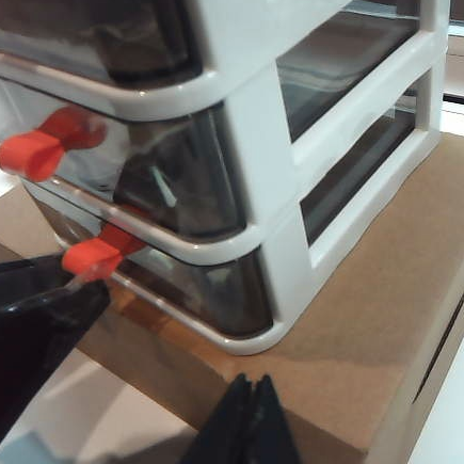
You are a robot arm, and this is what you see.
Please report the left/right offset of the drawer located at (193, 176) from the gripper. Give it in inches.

Left by 0.8 inches

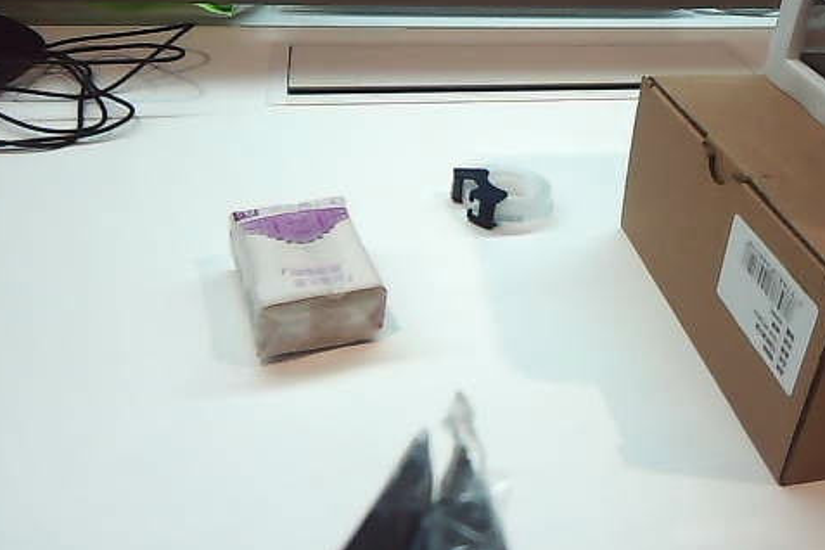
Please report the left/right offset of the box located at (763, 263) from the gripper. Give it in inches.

Right by 3.9 inches

